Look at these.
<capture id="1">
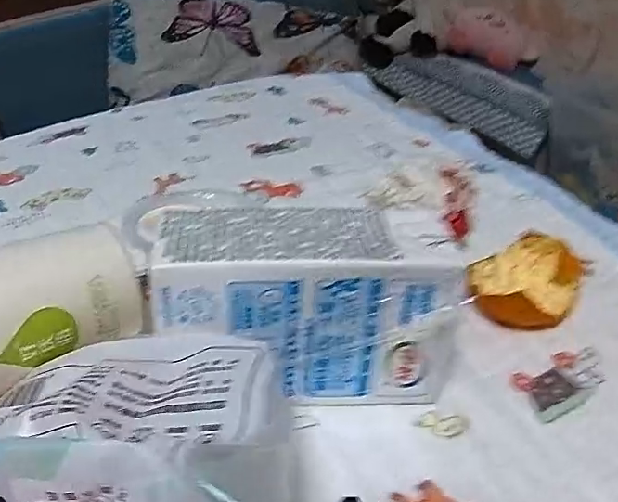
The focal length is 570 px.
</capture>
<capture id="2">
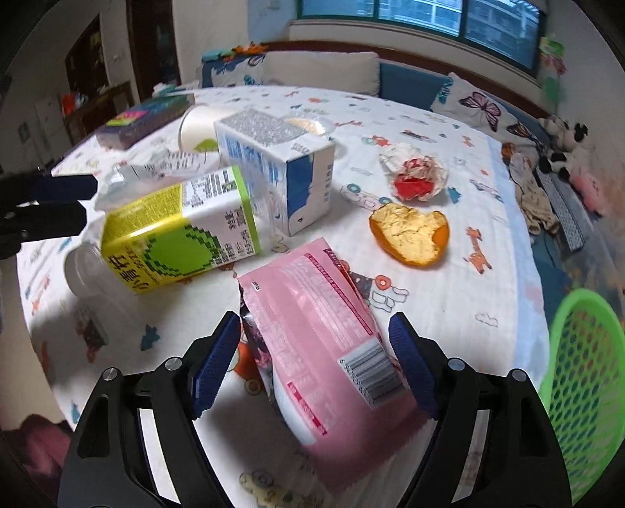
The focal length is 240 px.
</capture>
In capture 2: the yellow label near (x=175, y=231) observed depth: 0.118 meters
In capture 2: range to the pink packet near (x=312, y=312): 0.112 meters
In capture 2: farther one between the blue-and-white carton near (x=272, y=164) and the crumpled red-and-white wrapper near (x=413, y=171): the crumpled red-and-white wrapper
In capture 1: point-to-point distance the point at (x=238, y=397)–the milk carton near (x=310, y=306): 0.047 meters
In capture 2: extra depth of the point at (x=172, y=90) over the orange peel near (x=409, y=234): 1.029 meters
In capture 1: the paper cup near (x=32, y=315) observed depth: 0.186 meters
